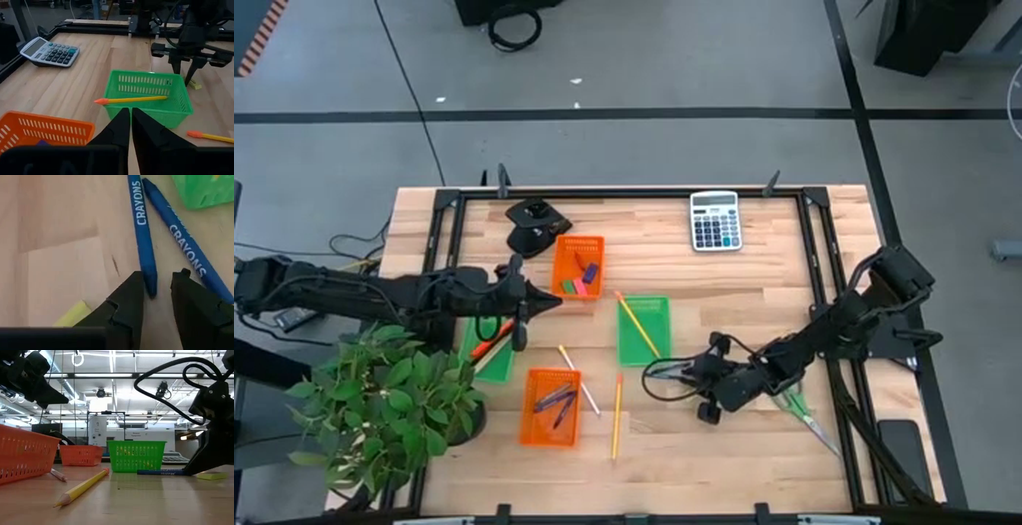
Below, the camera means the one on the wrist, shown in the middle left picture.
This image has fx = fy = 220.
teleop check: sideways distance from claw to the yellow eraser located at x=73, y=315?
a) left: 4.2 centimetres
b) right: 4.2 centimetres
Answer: a)
